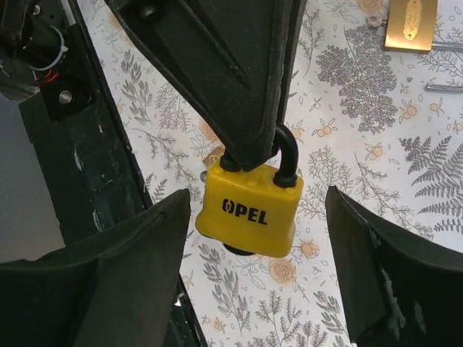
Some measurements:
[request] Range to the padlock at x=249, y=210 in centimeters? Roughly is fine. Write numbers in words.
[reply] fourteen centimetres
